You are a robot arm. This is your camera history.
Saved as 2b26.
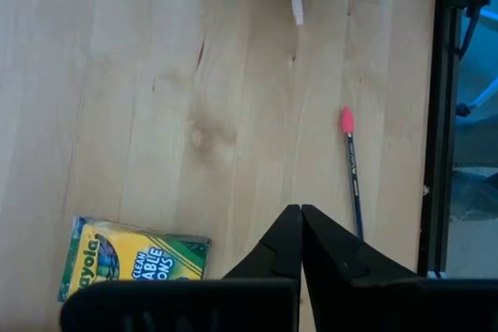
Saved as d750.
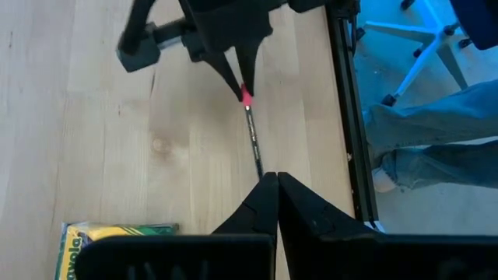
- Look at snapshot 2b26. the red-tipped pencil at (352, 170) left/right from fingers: right: 6.8 centimetres
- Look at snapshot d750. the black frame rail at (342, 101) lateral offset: right: 10.8 centimetres
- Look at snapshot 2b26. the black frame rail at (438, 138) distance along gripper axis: 19.6 centimetres
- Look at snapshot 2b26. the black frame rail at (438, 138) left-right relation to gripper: right
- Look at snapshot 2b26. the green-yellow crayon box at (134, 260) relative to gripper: left: 11.4 centimetres, down: 8.8 centimetres, forward: 9.3 centimetres
